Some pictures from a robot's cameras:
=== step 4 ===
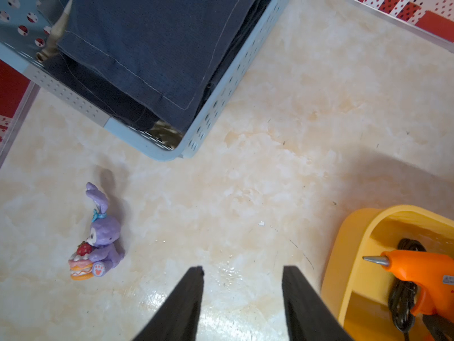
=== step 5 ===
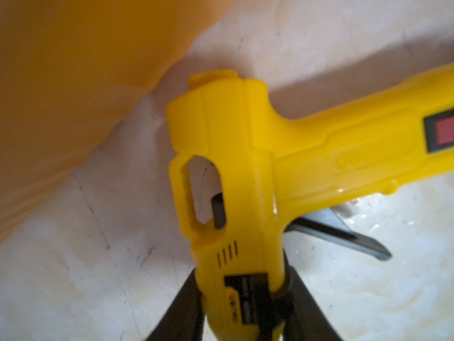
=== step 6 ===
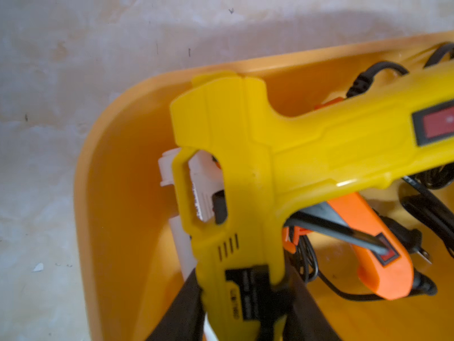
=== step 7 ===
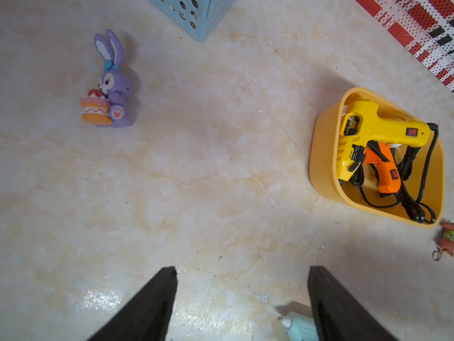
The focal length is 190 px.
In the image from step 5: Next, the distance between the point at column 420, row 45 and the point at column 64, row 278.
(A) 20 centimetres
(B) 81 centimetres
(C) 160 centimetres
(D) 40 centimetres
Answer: A
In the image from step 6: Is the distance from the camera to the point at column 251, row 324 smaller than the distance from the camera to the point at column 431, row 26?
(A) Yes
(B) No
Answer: A
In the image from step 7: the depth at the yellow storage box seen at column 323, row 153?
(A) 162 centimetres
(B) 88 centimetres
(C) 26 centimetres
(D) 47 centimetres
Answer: C
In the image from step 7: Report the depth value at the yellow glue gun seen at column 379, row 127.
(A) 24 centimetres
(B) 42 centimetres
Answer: A
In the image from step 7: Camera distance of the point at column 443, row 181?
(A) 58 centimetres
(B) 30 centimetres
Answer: B
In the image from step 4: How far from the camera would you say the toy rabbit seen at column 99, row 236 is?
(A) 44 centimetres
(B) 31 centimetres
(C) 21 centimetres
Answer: C
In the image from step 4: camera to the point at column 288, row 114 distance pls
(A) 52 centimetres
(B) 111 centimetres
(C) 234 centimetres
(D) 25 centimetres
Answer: D
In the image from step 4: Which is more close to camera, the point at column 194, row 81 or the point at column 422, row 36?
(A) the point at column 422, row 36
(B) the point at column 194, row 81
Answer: B
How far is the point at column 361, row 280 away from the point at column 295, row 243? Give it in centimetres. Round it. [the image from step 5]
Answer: 4 centimetres
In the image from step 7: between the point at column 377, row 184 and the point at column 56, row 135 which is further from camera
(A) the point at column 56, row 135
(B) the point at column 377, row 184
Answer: B
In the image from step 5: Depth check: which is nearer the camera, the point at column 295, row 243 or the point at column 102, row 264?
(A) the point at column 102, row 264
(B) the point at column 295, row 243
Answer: B
